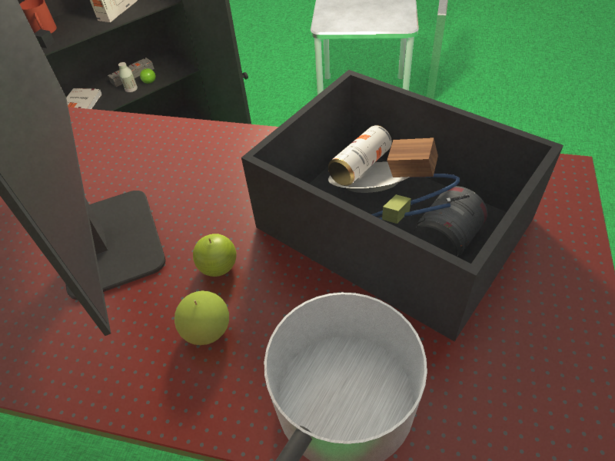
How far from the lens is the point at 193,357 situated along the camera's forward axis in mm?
763

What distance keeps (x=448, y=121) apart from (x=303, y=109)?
25.1 centimetres

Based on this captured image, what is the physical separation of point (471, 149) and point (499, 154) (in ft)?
0.160

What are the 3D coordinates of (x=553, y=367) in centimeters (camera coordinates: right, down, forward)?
(35.2, 19.6, 71.7)

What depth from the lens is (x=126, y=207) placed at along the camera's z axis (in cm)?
97.1

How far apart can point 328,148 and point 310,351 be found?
0.419 m

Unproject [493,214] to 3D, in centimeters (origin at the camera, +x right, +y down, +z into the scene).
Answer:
(33.7, -2.9, 90.8)

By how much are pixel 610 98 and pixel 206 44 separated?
1884 mm

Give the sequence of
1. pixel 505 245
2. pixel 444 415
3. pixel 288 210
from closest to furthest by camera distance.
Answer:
pixel 444 415
pixel 505 245
pixel 288 210

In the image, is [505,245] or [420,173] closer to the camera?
[505,245]

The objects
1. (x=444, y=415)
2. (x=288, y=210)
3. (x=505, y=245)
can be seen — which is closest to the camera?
(x=444, y=415)

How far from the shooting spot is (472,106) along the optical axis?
241.1 centimetres

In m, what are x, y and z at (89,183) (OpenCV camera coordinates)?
(-0.451, -0.098, 1.037)

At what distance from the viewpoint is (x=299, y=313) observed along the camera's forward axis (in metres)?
0.684

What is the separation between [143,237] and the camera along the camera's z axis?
36.05 inches

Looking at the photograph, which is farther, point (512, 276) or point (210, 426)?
point (512, 276)

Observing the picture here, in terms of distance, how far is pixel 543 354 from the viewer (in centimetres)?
73.0

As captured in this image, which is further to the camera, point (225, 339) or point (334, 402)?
point (225, 339)

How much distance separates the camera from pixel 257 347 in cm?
76.7

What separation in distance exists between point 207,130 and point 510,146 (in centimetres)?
64.2

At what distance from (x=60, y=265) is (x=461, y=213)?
1.902 feet

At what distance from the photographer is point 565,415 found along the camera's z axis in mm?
672

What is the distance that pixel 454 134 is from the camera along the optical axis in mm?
870
